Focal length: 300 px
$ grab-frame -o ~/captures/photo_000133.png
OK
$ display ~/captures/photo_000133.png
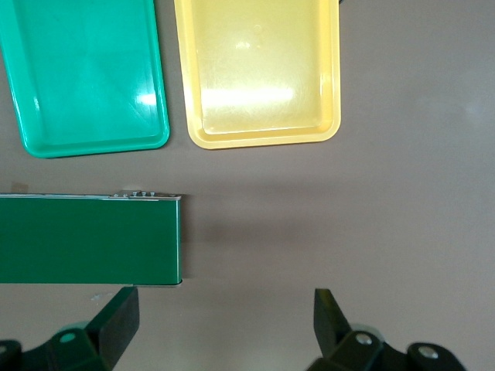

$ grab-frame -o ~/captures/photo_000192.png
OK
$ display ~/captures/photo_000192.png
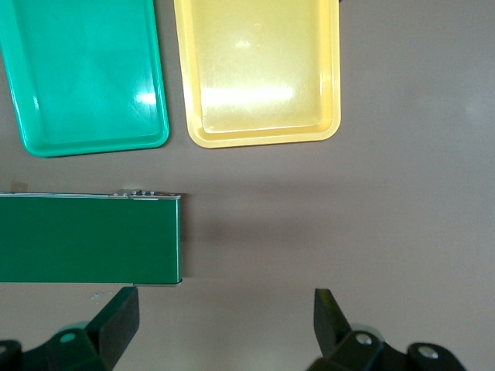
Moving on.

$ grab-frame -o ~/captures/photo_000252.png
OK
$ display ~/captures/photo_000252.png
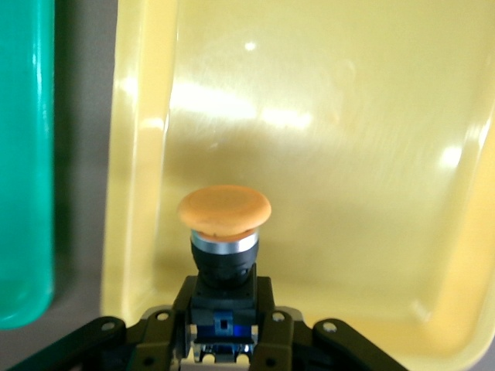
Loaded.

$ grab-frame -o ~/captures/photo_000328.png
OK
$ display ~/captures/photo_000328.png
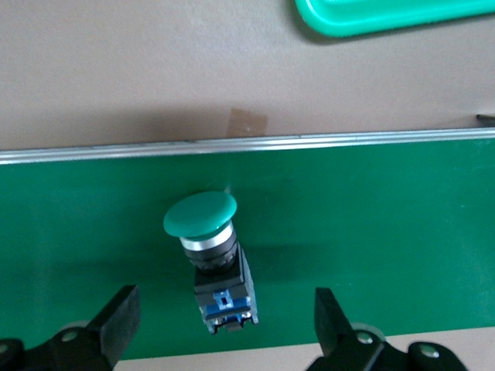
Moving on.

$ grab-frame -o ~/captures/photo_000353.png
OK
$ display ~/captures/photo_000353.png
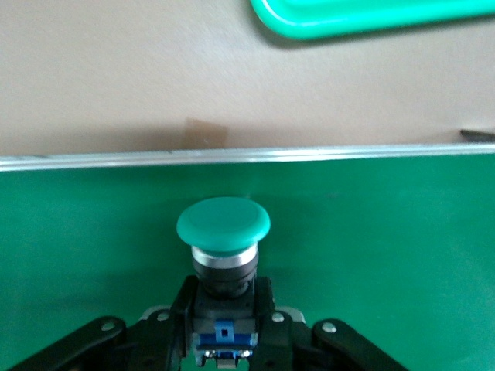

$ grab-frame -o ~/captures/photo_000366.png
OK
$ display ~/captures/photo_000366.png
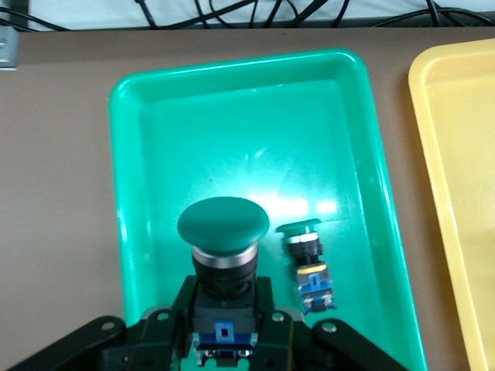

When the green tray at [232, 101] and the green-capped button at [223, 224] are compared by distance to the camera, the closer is the green-capped button.
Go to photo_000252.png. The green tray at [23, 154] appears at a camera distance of 18.7 cm.
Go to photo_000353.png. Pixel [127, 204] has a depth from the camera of 14.5 cm.
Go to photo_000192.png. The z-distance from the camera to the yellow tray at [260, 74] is 52.1 cm.
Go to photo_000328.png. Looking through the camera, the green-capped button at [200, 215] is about 15.8 cm away.
